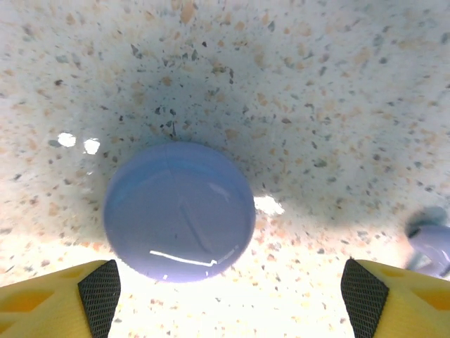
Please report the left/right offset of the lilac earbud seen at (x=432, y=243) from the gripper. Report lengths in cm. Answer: About 7.7 cm right, I think.
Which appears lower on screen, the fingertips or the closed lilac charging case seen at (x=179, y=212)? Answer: In the picture, the fingertips appear lower than the closed lilac charging case seen at (x=179, y=212).
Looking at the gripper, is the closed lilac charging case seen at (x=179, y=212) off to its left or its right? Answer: Left, as far as I can tell.
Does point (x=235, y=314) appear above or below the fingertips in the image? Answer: Point (x=235, y=314) appears below the fingertips in the image.
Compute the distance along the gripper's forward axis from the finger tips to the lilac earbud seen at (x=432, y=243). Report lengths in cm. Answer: Something like 1.3 cm.
